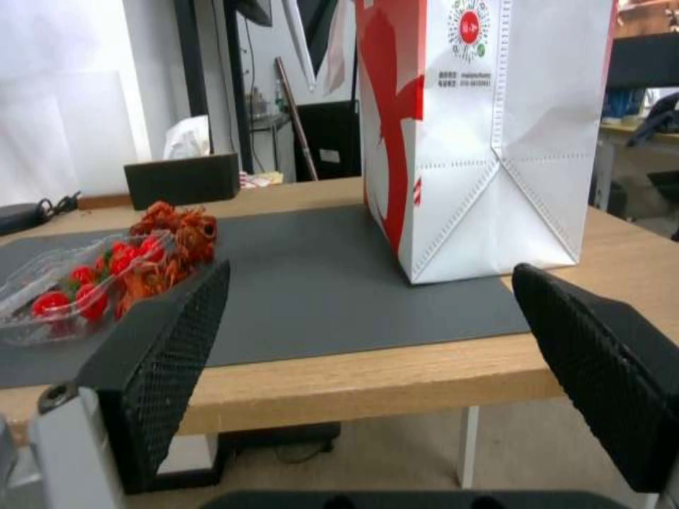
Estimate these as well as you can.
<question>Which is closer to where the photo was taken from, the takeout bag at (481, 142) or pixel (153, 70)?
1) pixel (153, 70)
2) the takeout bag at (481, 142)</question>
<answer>2)</answer>
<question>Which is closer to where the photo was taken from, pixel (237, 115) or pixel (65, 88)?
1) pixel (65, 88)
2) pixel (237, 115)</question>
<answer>1)</answer>
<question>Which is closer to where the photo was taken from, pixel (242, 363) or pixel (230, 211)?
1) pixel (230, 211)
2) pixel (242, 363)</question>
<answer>2)</answer>
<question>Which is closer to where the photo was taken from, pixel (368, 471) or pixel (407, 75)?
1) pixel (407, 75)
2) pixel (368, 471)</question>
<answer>1)</answer>
